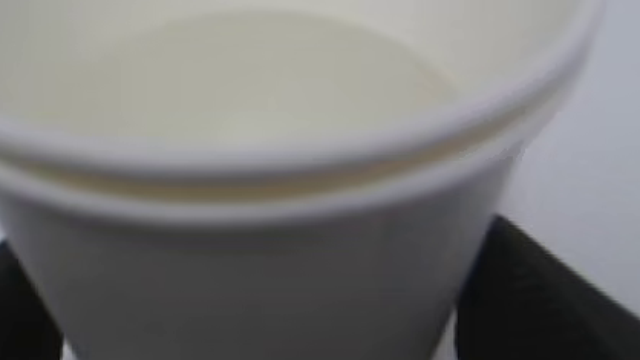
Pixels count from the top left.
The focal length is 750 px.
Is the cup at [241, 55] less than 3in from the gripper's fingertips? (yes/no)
Yes
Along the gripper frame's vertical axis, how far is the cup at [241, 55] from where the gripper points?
Up 1.2in
